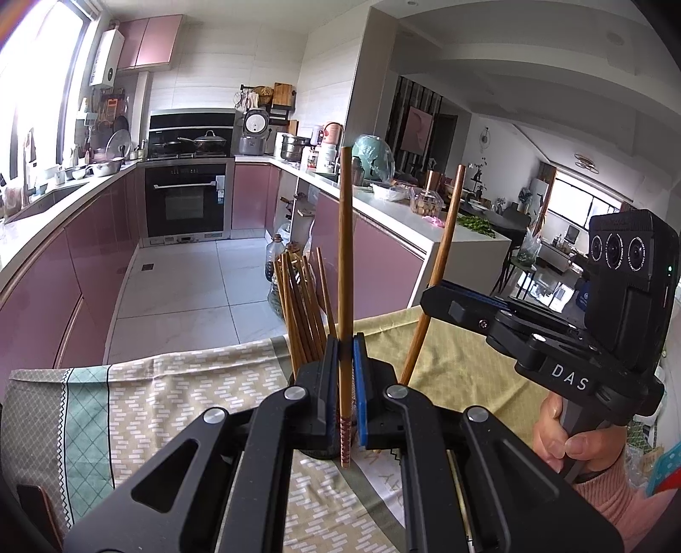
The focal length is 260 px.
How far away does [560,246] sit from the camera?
12.005 feet

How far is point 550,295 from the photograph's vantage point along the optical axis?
129.58 inches

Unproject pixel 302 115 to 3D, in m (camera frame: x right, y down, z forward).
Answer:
(-0.411, -1.596, 2.249)

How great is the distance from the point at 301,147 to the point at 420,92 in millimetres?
2516

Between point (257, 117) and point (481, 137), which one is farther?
point (481, 137)

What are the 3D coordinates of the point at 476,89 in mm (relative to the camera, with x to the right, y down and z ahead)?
(1851, -2582, 2617)

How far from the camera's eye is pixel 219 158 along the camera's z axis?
1920 millimetres

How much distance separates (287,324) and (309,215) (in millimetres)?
1574

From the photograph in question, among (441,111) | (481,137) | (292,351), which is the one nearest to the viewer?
(292,351)

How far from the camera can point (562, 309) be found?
9.594 feet

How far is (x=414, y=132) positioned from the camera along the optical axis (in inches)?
132.30

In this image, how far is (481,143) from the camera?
13.028ft

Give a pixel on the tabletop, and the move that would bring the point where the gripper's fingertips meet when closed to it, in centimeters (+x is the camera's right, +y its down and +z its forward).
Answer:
(170, 403), offset (-22.5, 13.3, 12.4)

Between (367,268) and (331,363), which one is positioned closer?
(331,363)

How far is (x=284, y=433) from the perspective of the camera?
61 millimetres

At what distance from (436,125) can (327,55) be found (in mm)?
2517

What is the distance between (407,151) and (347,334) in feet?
12.963

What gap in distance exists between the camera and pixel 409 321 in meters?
0.526
